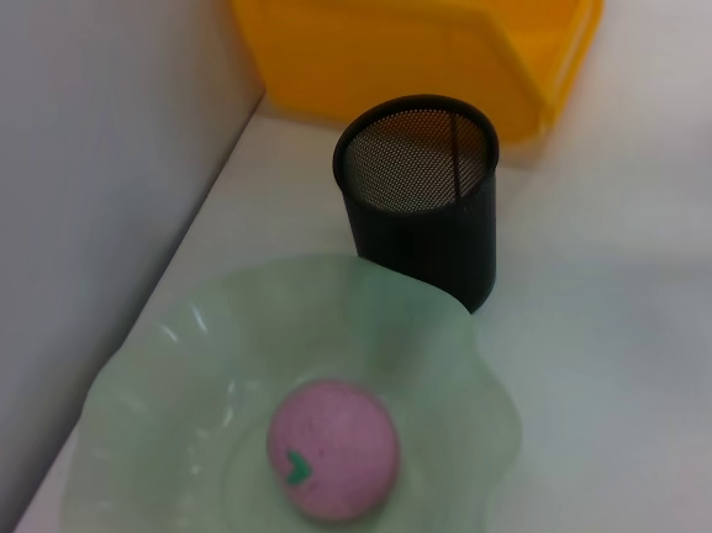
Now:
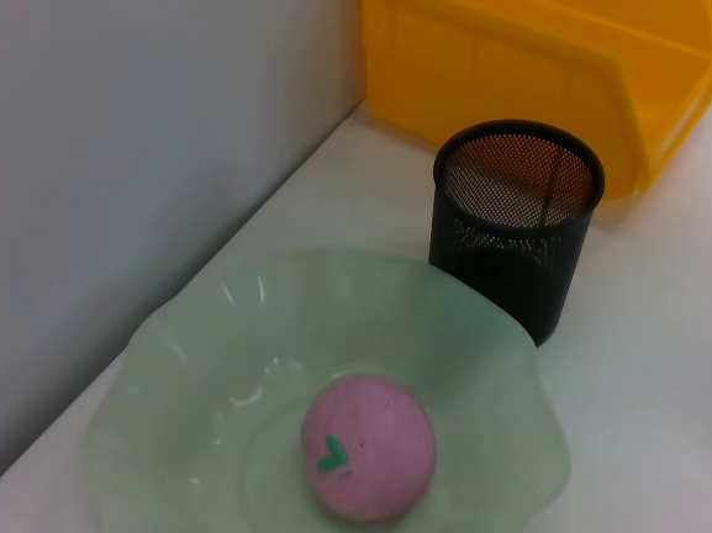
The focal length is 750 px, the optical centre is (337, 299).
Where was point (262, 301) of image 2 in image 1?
[204, 330]
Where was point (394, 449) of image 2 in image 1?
[353, 451]
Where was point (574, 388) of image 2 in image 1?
[520, 338]
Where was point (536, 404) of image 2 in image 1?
[479, 372]
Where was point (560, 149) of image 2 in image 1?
[453, 116]
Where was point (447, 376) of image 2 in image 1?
[396, 360]
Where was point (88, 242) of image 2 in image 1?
[19, 317]
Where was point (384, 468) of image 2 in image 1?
[348, 471]
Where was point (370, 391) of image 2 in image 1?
[320, 400]
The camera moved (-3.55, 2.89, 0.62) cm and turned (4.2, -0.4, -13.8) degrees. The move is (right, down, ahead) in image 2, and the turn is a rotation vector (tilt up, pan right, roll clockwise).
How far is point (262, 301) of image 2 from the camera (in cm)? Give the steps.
Match in image 1: (204, 330)
Lens distortion: small
With the camera's turn undone = (204, 330) rotated by (-4.2, 0.4, 13.8) degrees = (199, 353)
Parallax in x = 199 - 262 = -63 px
Pixels from centre = 199 - 337 = -138 px
Depth = (focal length * move right - pixels from centre * move ahead) / parallax = (750 * (-3.55) - (-138) * 0.62) / (-63) = (-2662.5 - (-85.56)) / (-63) = -2576.94 / (-63) = 40.9 cm
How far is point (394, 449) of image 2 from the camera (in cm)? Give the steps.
Match in image 1: (353, 451)
Lens distortion: small
With the camera's turn undone = (353, 451) rotated by (-4.2, 0.4, 13.8) degrees = (314, 509)
Parallax in x = 314 - 394 = -80 px
Pixels from centre = 314 - 337 = -23 px
Depth = (focal length * move right - pixels from centre * move ahead) / parallax = (750 * (-3.55) - (-23) * 0.62) / (-80) = (-2662.5 - (-14.26)) / (-80) = -2648.24 / (-80) = 33.1 cm
